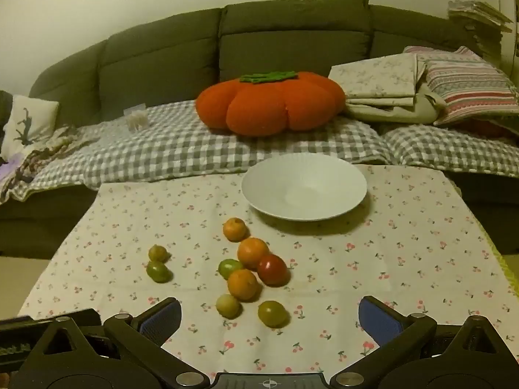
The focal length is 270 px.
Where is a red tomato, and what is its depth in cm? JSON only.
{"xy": [273, 272], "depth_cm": 31.1}
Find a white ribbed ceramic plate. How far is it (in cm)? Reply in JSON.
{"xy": [297, 186], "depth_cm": 49.1}
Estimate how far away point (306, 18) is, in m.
0.81
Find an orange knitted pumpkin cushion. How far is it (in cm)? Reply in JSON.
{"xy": [259, 104], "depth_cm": 51.3}
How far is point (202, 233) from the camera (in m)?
0.41
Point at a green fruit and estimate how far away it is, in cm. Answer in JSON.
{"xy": [228, 265], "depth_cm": 32.8}
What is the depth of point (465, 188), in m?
0.55
